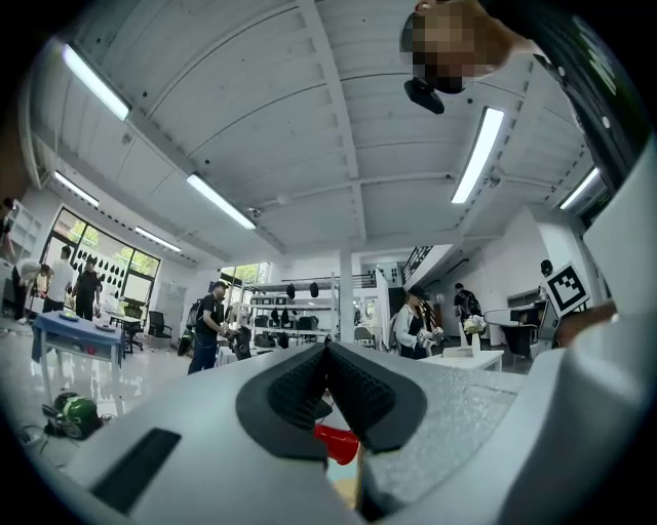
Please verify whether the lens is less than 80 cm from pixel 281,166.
No.
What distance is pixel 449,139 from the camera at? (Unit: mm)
Depth: 1173 mm.
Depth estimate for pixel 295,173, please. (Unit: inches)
Around 70.7 in.
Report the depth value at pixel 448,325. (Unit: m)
Roughly 4.801 m from the viewpoint.
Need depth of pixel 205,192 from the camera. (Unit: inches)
I'd estimate 59.3 in.
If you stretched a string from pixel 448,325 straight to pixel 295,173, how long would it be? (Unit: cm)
Estimated: 681.2 cm.
